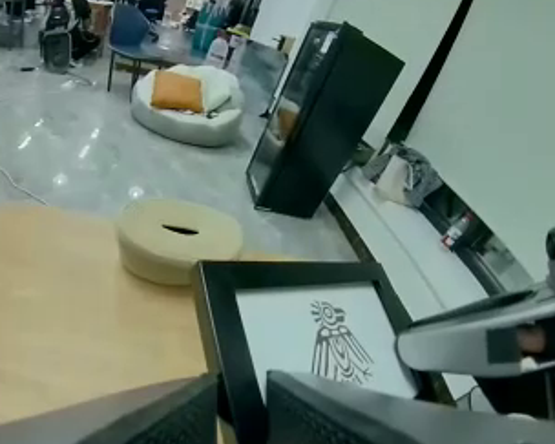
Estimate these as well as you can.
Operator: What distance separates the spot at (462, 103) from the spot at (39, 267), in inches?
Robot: approx. 78.2 inches
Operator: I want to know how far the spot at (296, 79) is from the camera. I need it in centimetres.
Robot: approx. 139.4 centimetres
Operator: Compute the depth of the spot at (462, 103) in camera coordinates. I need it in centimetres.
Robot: approx. 144.0 centimetres
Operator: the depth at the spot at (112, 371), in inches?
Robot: approx. 11.5 inches
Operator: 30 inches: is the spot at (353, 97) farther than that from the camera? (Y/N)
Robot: Y
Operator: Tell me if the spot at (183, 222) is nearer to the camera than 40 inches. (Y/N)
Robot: Y
